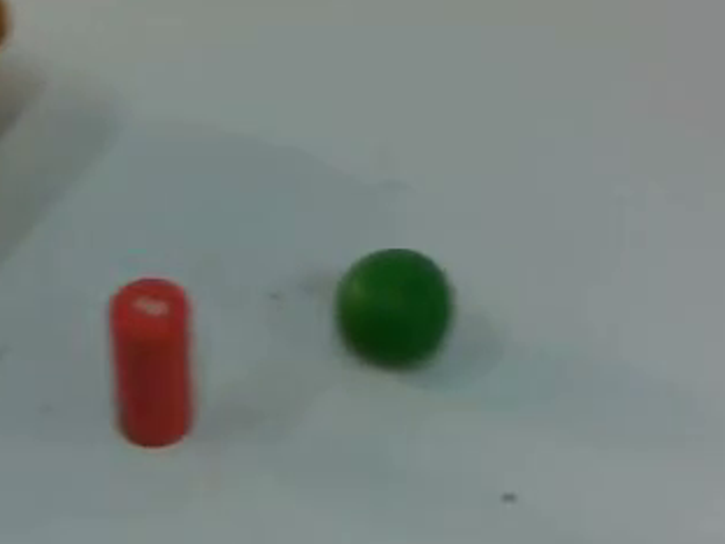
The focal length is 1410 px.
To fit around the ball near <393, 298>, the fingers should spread 4.2 centimeters.
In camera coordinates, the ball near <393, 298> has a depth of 52.1 centimeters.
